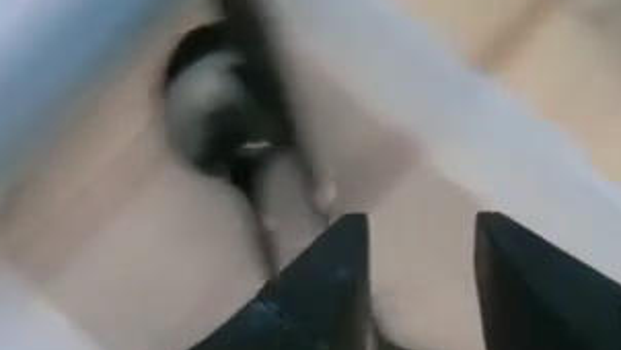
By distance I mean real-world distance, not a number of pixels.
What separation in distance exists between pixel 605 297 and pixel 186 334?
0.489ft

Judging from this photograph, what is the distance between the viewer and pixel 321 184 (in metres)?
0.206

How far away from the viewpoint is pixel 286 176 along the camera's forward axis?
206mm

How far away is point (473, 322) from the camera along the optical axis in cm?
19.9

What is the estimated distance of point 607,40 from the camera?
0.690 ft

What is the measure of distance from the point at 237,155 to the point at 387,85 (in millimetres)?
52

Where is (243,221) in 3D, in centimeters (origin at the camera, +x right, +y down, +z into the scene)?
(-2.0, 1.4, 20.4)

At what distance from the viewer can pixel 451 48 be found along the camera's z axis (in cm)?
21.3

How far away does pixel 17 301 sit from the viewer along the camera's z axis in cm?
20.2

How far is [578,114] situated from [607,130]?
0.035 ft

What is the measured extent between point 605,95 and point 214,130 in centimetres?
12.5

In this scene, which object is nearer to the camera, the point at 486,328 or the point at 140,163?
the point at 486,328

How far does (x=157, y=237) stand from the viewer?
205 millimetres

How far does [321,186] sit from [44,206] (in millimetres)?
83

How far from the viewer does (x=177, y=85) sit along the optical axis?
20.4 cm

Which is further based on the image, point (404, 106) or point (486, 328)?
point (404, 106)

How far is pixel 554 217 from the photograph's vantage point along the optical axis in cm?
20.3

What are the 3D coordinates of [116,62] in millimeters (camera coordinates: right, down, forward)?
(-60, -35, 212)

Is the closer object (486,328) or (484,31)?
(486,328)

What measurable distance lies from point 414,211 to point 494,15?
70mm

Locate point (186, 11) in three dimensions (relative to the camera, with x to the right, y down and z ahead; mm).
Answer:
(-39, -52, 213)
